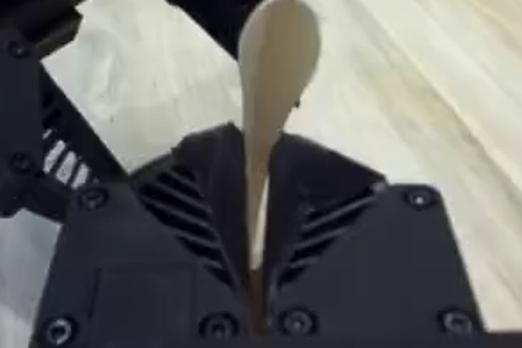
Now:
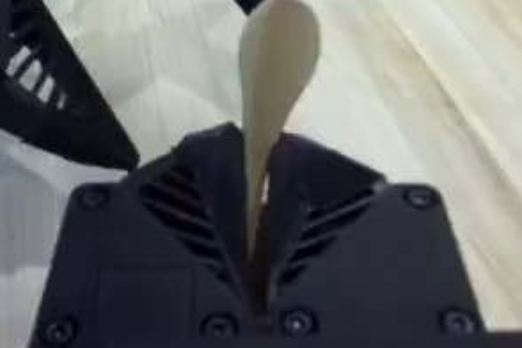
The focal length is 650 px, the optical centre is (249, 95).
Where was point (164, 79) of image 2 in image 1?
hidden
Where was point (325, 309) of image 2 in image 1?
on the gripper
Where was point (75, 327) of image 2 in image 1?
on the gripper
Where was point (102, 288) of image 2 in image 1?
on the gripper
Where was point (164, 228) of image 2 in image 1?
on the gripper
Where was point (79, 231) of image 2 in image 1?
on the gripper
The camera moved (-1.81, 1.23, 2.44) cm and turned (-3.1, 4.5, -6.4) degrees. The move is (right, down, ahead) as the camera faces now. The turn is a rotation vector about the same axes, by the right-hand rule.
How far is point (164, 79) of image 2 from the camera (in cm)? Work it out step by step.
In image 1: hidden, so can't triangulate
Depth by eye ~ 35.8 cm
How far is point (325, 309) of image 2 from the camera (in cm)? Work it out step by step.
In image 1: it moves with the camera, so can't triangulate
Depth by eye ~ 11.3 cm
